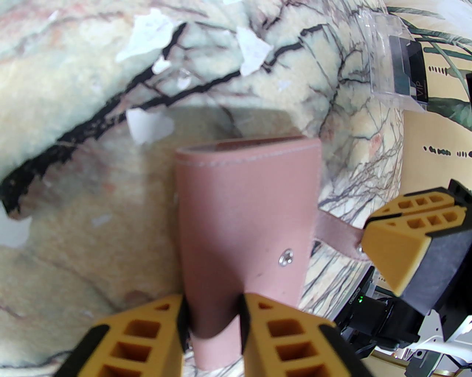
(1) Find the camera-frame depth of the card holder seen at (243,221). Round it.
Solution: 8 cm
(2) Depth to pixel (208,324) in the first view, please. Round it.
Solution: 9 cm
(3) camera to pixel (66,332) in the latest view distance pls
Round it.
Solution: 7 cm
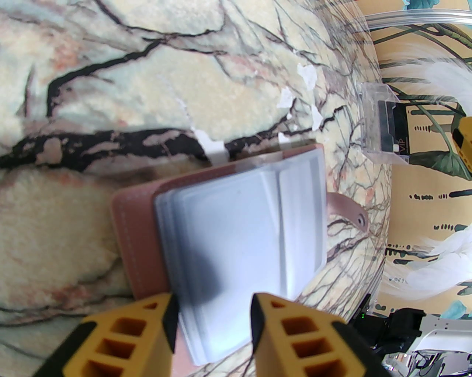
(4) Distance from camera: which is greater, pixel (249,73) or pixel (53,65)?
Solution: pixel (249,73)
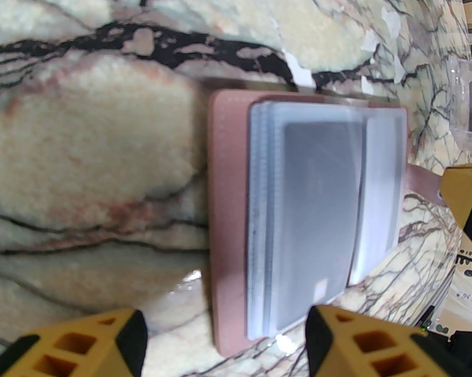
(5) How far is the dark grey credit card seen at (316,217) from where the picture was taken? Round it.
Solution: 13 cm
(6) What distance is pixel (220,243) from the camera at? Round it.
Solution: 11 cm
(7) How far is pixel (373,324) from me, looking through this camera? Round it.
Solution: 7 cm
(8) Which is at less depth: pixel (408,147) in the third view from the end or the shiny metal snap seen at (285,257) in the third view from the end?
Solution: the shiny metal snap seen at (285,257) in the third view from the end
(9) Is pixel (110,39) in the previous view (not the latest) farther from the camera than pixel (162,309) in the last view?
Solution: nope
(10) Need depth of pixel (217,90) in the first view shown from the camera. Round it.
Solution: 9 cm
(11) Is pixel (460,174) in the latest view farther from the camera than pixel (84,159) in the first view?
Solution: yep
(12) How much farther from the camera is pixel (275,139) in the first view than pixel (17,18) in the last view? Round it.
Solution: 5 cm
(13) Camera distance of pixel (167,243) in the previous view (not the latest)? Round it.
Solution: 9 cm
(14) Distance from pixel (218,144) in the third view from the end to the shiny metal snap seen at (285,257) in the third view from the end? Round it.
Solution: 6 cm
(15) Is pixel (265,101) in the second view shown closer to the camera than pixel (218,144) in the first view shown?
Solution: nope
